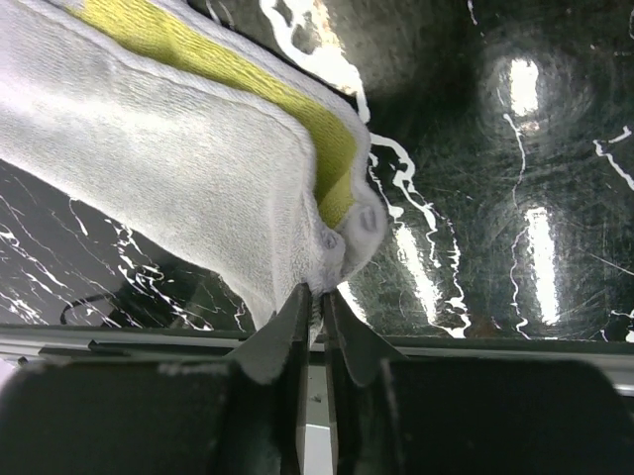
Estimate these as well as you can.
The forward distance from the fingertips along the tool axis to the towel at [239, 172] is 6 centimeters.
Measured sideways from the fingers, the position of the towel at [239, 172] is 4 centimeters to the left.
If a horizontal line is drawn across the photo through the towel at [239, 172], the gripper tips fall below it.
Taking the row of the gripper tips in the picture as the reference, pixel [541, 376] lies below it.
